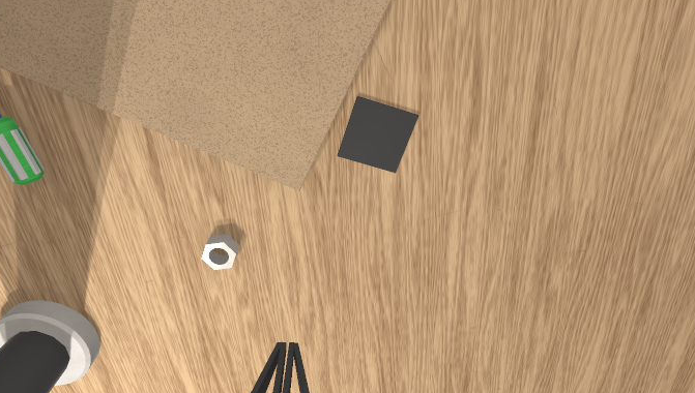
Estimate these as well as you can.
How do the box at pixel <177, 33> and the tile at pixel <377, 134> compare, which is closer to the camera?

The box.

What depth would a depth sensor at the camera report for the nut at pixel <216, 258>, in millimetres?

339 millimetres.

From the camera, how far is the screwdriver at pixel <1, 130>, in millimetres?

270 millimetres.

closer to camera: the spot at <207, 254> or the spot at <508, 4>?

The spot at <508, 4>.

Measured from the camera, is the spot at <362, 297> farther than the spot at <401, 157>?

Yes.

Which one's further back, the spot at <11, 264> or the spot at <302, 37>?

The spot at <11, 264>.

Is the spot at <458, 230> more than 150 millimetres from where the picture was taken?

Yes.

